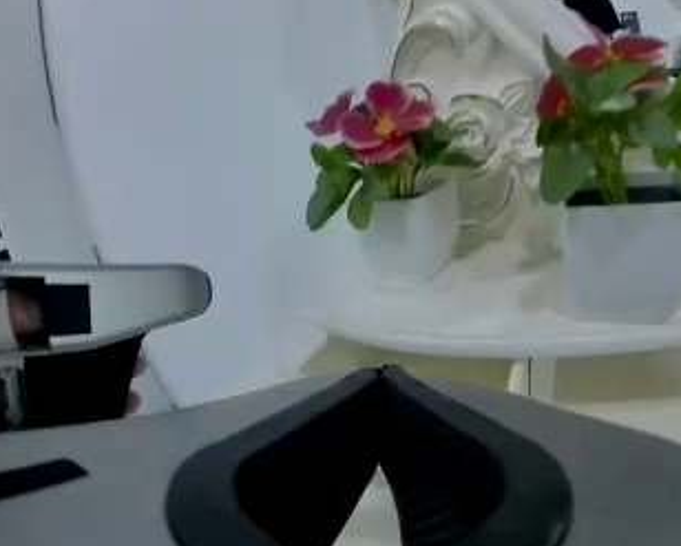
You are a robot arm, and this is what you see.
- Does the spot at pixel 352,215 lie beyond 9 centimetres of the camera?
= yes
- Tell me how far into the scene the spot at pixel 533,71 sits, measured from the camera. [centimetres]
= 17.8
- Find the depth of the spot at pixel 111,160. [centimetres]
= 68.3
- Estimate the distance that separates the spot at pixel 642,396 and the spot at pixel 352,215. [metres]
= 0.238
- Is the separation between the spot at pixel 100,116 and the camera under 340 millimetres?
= no
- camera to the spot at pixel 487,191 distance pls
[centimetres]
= 23.8
